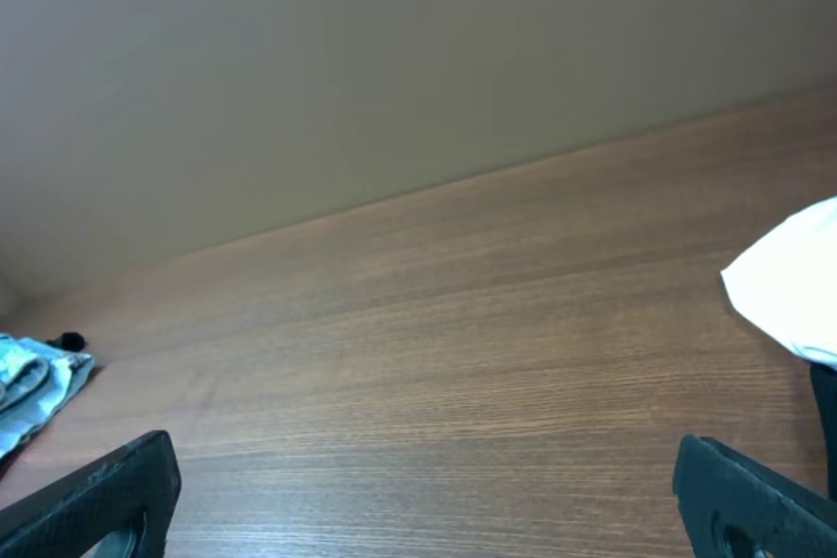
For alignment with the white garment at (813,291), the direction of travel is right.
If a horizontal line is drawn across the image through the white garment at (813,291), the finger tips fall below it.
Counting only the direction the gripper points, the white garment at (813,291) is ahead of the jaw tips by 7.6 in.
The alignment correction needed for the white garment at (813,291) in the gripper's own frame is 8.5 in right and 2.5 in down.
